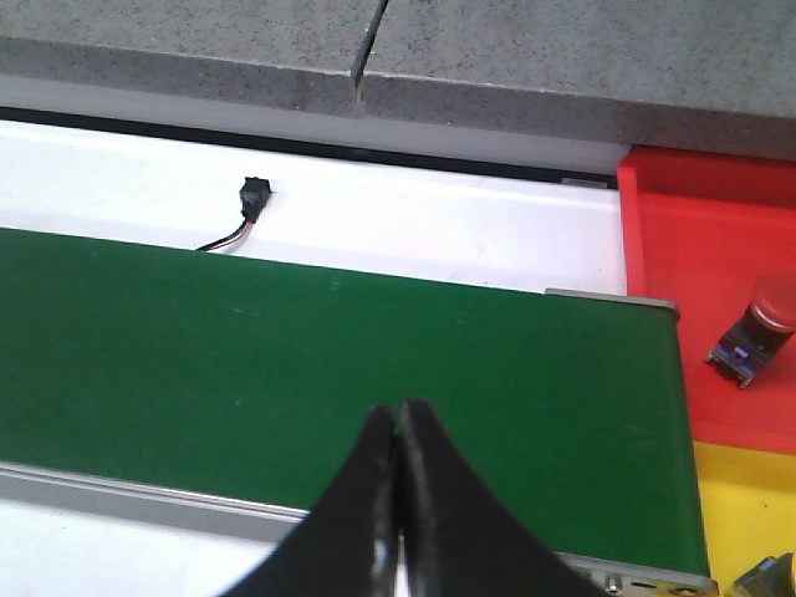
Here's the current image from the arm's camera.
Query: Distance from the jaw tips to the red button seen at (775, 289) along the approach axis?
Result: 241mm
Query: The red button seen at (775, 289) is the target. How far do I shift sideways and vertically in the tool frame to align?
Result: right: 218mm, then down: 59mm
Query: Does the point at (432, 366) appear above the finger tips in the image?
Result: yes
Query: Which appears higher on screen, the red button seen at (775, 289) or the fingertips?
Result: the red button seen at (775, 289)
